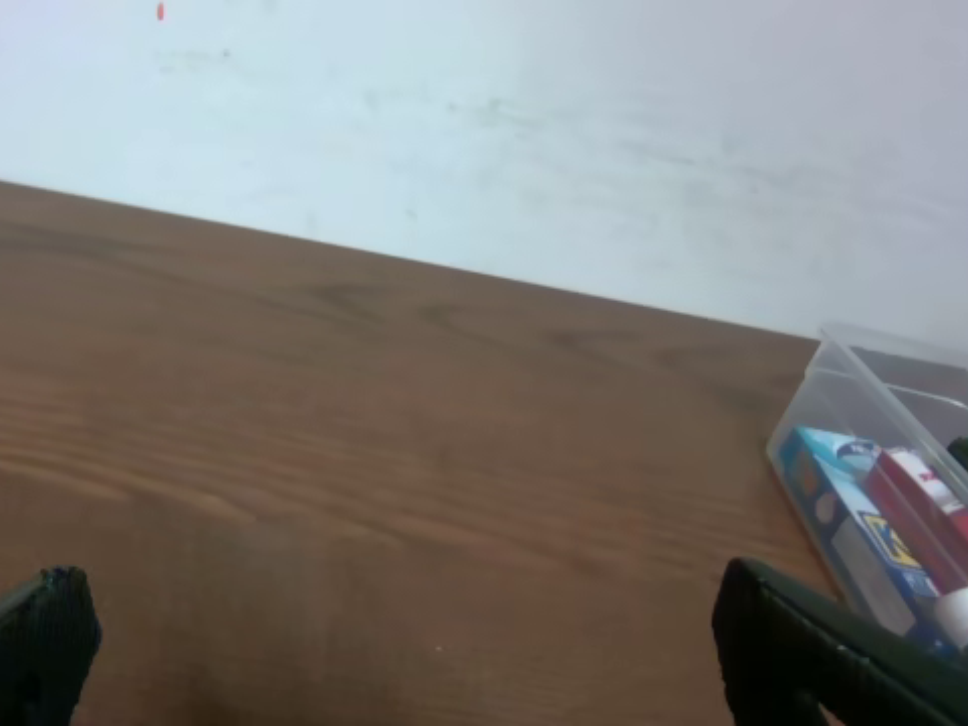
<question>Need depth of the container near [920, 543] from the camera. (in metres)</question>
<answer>around 0.325 m</answer>
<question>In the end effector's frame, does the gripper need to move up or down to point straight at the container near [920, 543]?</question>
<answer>down</answer>
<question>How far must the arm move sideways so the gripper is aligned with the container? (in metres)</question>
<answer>right 0.266 m</answer>
